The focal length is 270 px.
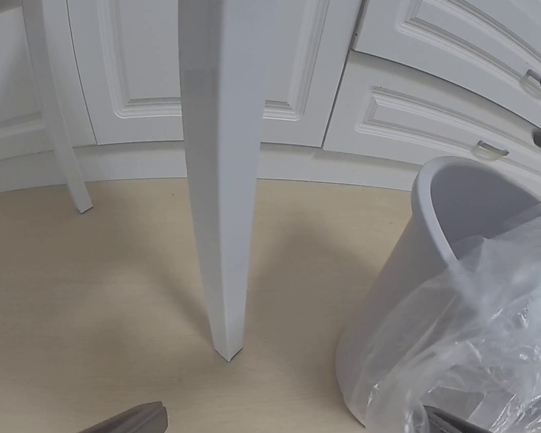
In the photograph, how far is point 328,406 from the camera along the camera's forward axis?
0.813 feet

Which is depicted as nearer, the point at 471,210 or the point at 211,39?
the point at 211,39

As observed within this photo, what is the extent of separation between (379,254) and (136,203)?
1.446 feet

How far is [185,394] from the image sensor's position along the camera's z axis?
243mm

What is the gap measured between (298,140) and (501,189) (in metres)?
0.34

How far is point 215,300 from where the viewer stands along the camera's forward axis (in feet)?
0.64

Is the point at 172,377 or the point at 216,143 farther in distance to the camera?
the point at 172,377

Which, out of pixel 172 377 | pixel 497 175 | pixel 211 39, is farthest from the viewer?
pixel 172 377

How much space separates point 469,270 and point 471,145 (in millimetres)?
559

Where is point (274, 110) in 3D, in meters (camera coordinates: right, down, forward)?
(0.005, -0.177, 0.442)

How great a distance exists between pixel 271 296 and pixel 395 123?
1.262 feet

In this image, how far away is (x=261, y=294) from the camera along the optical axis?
0.35 m

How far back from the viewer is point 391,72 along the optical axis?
1.312ft

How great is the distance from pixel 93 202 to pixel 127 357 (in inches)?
12.36

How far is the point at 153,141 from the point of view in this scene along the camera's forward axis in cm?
45.8

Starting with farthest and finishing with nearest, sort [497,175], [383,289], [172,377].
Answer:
[172,377] → [497,175] → [383,289]

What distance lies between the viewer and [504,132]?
18.45 inches

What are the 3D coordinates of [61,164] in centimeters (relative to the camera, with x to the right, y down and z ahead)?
(-32.5, -9.6, 36.4)

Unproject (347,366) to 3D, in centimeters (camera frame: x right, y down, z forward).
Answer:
(8.1, 15.3, 24.0)

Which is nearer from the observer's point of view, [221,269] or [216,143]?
[216,143]

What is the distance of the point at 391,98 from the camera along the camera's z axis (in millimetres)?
434

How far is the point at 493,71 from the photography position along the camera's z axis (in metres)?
0.37

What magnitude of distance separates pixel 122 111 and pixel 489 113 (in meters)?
0.68
